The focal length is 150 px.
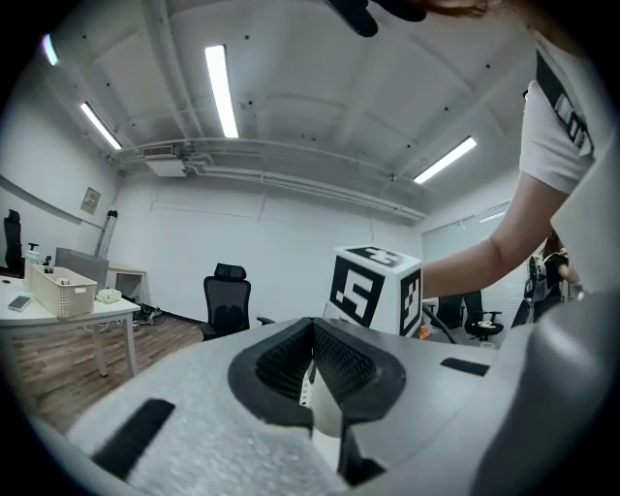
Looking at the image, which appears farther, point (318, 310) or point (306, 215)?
point (306, 215)

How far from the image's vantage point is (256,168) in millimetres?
2684

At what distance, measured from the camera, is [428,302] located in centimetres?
253.4

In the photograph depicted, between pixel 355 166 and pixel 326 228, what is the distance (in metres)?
1.462

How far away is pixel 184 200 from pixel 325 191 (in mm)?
2941

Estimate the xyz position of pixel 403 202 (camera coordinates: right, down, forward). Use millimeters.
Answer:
(2381, -1120, 3258)

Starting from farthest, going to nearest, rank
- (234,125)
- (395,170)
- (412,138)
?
(395,170) > (412,138) > (234,125)

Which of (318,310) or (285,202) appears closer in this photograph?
(318,310)

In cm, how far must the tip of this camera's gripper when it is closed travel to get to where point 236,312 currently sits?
157.0

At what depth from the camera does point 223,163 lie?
251.9cm

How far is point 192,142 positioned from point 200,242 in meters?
1.737

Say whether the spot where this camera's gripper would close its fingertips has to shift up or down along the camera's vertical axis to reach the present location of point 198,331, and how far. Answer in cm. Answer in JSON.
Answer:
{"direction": "down", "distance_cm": 132.2}

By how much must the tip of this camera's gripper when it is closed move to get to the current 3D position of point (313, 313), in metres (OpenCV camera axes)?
(0.059, 1.169, 2.427)

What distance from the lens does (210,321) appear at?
3.577 feet

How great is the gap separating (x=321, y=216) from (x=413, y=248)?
249.8 cm

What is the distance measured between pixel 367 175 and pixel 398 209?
39.49 inches

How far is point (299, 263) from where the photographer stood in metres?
2.672

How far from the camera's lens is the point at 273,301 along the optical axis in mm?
2441

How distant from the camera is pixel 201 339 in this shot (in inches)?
63.46

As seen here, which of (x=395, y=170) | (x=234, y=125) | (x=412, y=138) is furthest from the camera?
(x=395, y=170)

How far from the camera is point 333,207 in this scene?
3078mm

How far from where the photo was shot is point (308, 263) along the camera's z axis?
106.42 inches

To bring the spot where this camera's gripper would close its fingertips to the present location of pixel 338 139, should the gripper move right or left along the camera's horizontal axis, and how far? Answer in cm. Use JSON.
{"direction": "right", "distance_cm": 53.5}

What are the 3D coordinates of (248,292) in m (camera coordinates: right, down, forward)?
(-0.685, 0.507, 1.526)

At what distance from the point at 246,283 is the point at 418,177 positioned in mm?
3014

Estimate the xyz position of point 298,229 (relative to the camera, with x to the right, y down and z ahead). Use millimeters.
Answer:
(-212, -346, 2809)

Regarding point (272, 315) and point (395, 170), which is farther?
point (395, 170)
